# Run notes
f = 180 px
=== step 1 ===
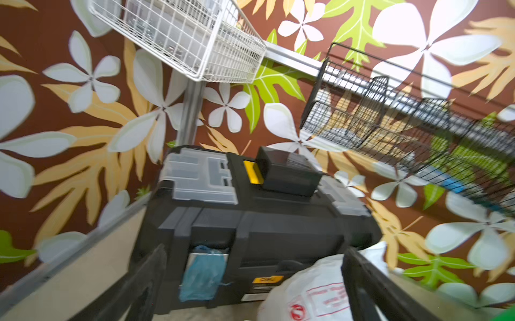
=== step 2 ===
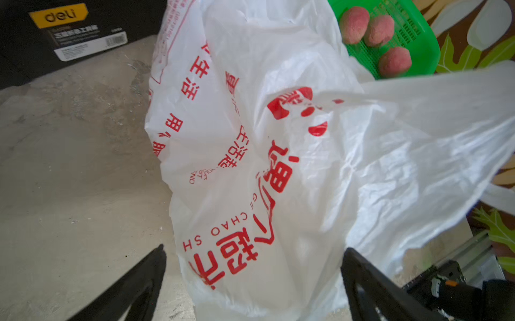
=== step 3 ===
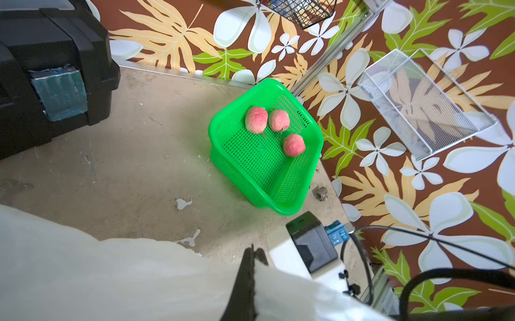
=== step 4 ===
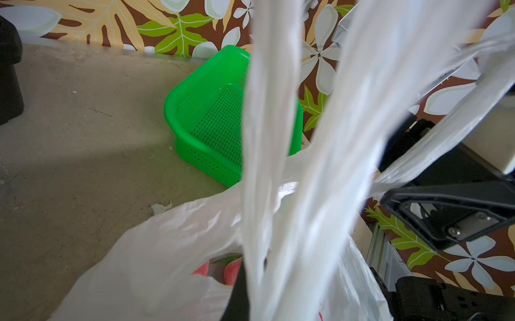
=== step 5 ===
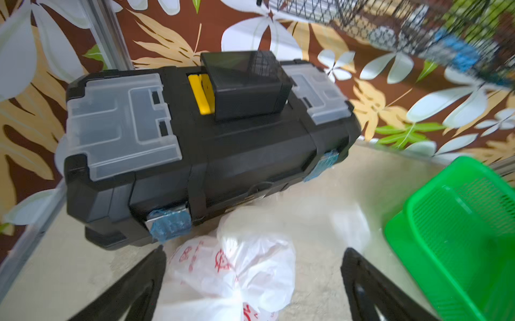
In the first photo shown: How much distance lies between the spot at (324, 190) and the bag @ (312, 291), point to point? It's about 7.2 inches.
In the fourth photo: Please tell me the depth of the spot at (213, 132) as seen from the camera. Somewhere near 16.4 inches.
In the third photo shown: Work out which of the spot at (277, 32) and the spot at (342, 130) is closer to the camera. The spot at (277, 32) is the nearer one.
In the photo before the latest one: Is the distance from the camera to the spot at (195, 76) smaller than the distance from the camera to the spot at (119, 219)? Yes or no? No.
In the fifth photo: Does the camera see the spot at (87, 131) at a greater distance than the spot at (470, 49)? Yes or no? No.
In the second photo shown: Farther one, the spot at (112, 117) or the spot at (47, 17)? The spot at (112, 117).
